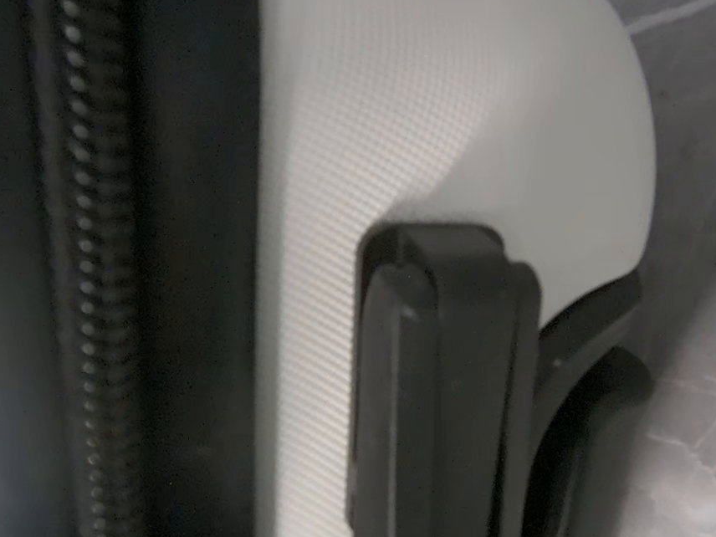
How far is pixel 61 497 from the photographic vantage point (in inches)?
2.67

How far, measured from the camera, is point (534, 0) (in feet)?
0.283

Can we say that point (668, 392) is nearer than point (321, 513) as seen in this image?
No

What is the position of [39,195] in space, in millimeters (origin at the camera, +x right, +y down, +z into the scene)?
(-32, -7, 64)

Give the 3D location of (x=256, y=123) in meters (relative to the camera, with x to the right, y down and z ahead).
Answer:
(-0.012, -0.016, 0.073)

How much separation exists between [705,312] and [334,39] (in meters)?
0.119

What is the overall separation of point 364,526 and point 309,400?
0.018 metres

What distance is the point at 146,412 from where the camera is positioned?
0.073 metres

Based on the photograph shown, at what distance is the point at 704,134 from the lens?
0.137 metres

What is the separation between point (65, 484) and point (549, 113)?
0.264 ft

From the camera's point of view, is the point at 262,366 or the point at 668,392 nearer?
the point at 262,366

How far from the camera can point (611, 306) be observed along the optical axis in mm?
92

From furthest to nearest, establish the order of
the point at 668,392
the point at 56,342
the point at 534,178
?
1. the point at 668,392
2. the point at 534,178
3. the point at 56,342

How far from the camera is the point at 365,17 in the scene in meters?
0.077

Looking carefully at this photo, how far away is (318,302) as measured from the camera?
78 mm

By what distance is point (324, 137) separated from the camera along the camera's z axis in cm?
7.6

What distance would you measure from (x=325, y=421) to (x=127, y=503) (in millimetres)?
27

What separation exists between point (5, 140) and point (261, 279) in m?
0.029

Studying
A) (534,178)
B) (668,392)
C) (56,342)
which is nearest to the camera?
(56,342)

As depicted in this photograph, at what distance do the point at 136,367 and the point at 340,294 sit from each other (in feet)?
0.087

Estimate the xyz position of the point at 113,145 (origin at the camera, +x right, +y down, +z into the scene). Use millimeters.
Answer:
(-25, -12, 66)

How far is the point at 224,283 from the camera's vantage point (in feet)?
0.243

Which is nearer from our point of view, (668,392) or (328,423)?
(328,423)
